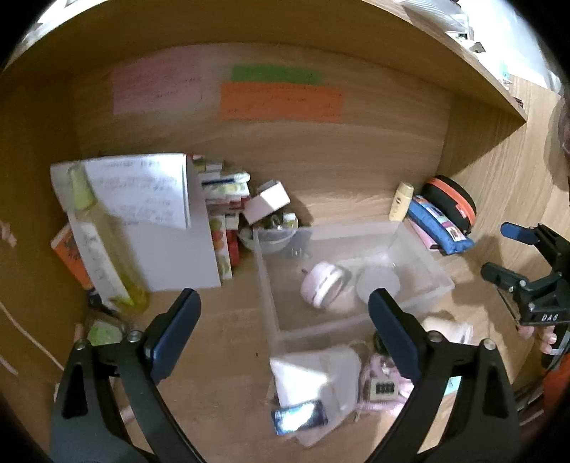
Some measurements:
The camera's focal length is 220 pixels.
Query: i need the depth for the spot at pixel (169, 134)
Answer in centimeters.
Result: 28.2 cm.
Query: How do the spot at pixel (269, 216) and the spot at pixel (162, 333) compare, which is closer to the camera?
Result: The spot at pixel (162, 333).
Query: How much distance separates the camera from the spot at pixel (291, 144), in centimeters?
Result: 35.1 cm.
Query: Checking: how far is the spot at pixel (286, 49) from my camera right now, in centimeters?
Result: 25.0 cm.
